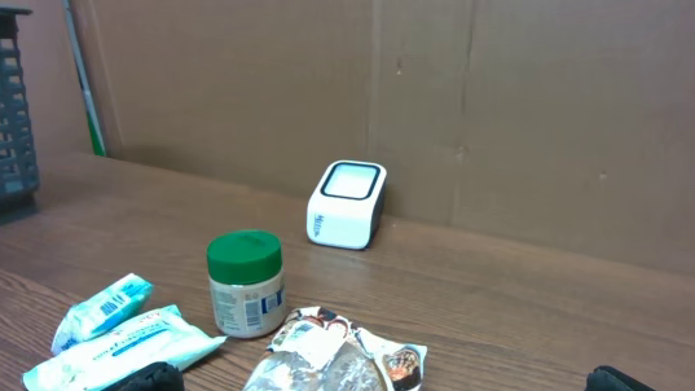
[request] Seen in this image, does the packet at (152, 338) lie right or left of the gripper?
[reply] left
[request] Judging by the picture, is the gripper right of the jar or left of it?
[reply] right
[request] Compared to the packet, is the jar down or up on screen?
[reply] up
